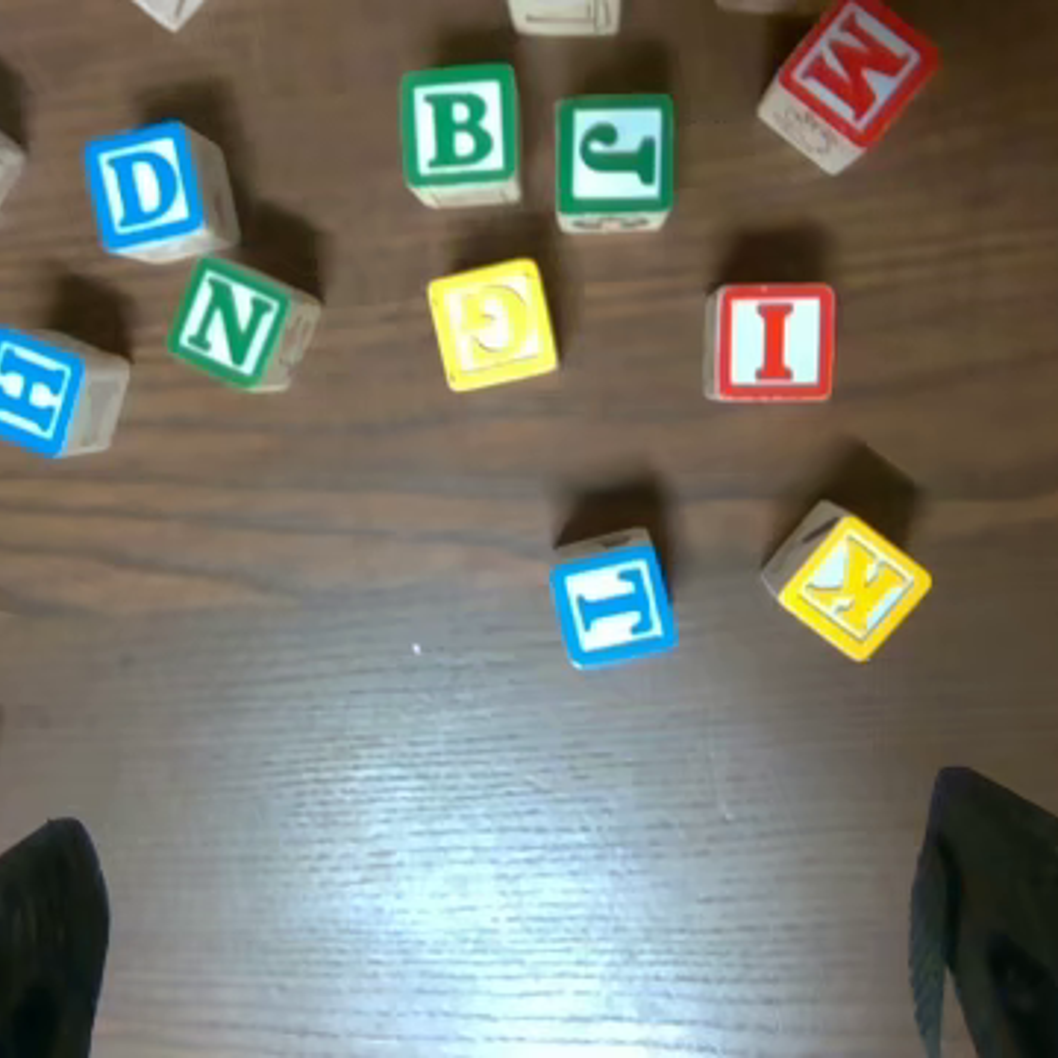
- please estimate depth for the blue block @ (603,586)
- 26.5cm.
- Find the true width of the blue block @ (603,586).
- 3.1cm.
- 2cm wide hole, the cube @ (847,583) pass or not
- No.
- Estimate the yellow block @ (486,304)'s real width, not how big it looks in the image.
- 2.9cm.
